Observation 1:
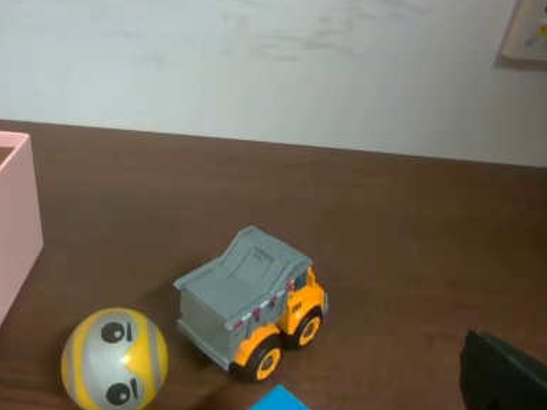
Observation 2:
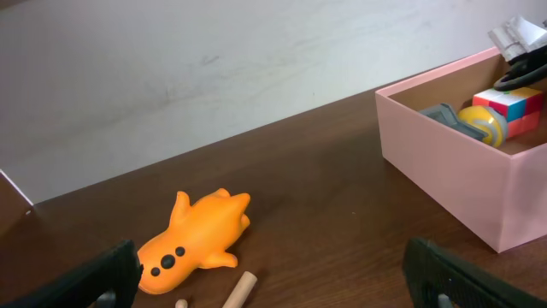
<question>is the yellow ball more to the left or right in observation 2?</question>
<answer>right</answer>
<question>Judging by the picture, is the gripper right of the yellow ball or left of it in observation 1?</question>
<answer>right</answer>
